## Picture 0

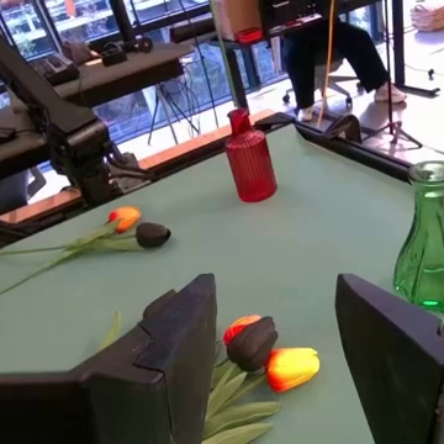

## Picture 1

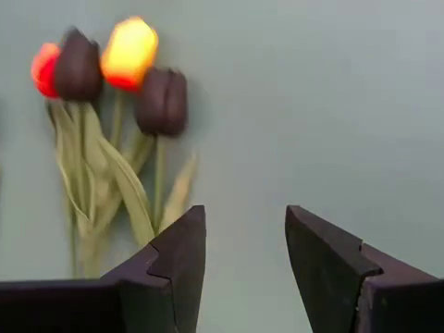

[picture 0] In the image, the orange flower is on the right.
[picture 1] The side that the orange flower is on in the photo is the left.
